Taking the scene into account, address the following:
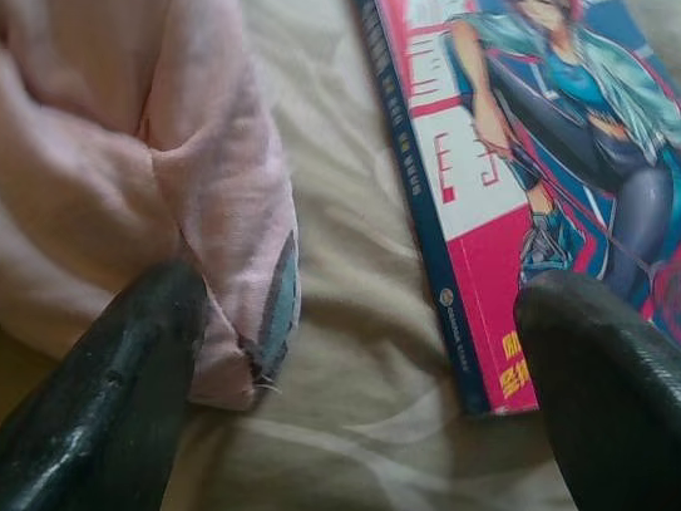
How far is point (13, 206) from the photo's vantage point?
3.23 inches

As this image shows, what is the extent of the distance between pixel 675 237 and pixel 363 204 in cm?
12.5

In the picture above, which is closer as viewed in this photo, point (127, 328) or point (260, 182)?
point (127, 328)

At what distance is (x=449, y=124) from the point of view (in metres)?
0.17

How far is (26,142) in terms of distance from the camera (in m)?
0.08

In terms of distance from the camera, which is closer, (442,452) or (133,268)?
(133,268)

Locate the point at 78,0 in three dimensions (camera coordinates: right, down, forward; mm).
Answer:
(-45, -43, 85)

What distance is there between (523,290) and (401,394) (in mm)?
52

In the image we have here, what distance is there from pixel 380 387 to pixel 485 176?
0.08 meters

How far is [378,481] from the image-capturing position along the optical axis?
12.8 centimetres

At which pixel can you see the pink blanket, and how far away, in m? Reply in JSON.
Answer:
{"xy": [72, 156], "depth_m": 0.085}

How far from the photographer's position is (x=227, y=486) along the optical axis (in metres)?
0.11

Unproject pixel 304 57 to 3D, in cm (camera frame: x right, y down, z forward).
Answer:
(-1.2, -6.5, 16.7)

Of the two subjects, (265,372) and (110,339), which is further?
(265,372)

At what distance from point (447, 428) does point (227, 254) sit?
80mm

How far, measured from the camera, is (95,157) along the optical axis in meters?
0.09

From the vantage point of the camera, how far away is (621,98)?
8.48 inches

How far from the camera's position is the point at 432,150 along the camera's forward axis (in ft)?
0.54
